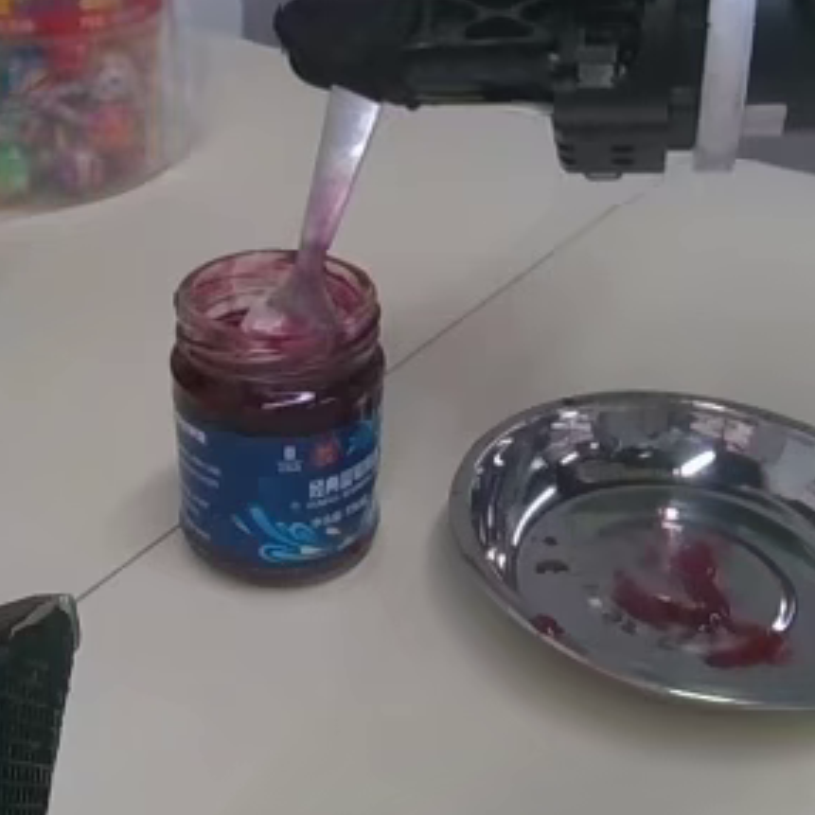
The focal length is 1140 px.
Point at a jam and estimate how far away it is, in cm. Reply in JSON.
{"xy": [279, 396], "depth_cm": 28.8}
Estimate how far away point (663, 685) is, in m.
0.274
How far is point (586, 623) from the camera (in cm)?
31.2
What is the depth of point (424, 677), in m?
0.301
